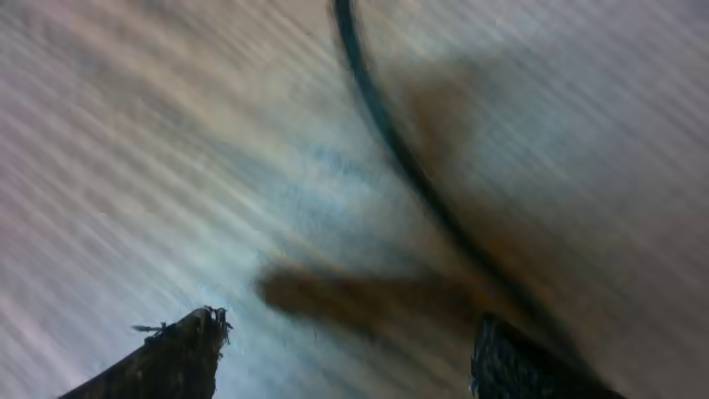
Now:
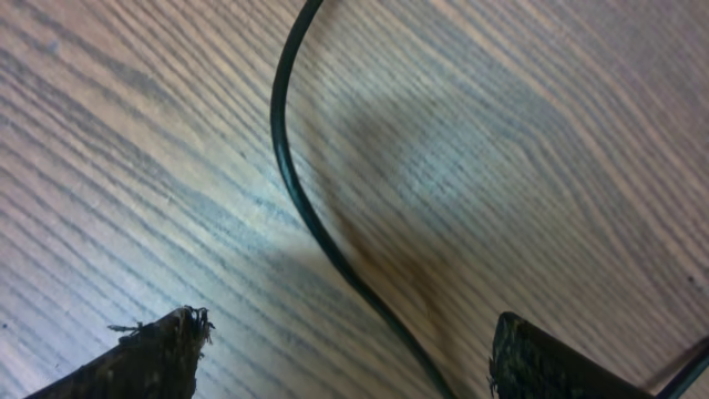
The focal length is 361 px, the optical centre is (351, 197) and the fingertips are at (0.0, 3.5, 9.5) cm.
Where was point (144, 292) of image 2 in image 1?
[186, 279]
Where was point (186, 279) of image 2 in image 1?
[234, 263]
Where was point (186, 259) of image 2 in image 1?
[233, 236]
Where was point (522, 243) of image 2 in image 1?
out of view
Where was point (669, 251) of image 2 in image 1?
out of view
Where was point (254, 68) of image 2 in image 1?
out of view
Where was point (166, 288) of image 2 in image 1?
[213, 274]
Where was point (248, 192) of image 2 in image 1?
[305, 142]
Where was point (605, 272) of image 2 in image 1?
out of view
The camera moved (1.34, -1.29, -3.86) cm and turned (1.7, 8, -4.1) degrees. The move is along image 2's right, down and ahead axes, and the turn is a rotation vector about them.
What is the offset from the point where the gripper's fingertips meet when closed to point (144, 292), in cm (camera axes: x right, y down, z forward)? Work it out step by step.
In image 1: (186, 279)
Lens distortion: small
Corrected for the turn = (186, 279) rotated by (-1.7, -8, 4.1) degrees = (112, 282)
Disparity in x = 112 − 144 = -32 px
Pixels from centre = 112 − 351 = -239 px
Depth = (focal length × move right − pixels from centre × move ahead) / disparity = (361 × 1.34 − (-239) × (-3.86)) / (-32) = (483.74 − 922.54) / (-32) = -438.8 / (-32) = 13.7 cm
Right of the camera = (x − centre x) × depth / focal length = (144 − 351) × 13.7 / 361 = -7.9 cm
Down from the camera = (y − centre y) × depth / focal length = (292 − 197) × 13.7 / 361 = 3.6 cm
Offset = (right, down, depth) − fingertips = (-7.9, 3.6, 13.7) − (0.0, 3.5, 9.5) = (-7.9, 0.1, 4.2) cm
Would the fingertips close on that exact spot? no
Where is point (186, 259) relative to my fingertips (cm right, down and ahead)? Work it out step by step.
In image 1: (233, 236)
Lens distortion: small
Corrected for the turn = (233, 236) rotated by (-1.7, -8, 4.1) degrees = (171, 239)
Disparity in y = 239 − 259 = -20 px
Pixels from centre = 239 − 197 = 42 px
Depth = (focal length × move down − pixels from centre × move ahead) / disparity = (361 × (-1.29) − 42 × (-3.86)) / (-20) = (-465.69 − (-162.12)) / (-20) = -303.57 / (-20) = 15.2 cm
Right of the camera = (x − centre x) × depth / focal length = (186 − 351) × 15.2 / 361 = -6.9 cm
Down from the camera = (y − centre y) × depth / focal length = (259 − 197) × 15.2 / 361 = 2.6 cm
Offset = (right, down, depth) − fingertips = (-6.9, 2.6, 15.2) − (0.0, 3.5, 9.5) = (-6.9, -0.9, 5.7) cm
Would the fingertips close on that exact spot? no
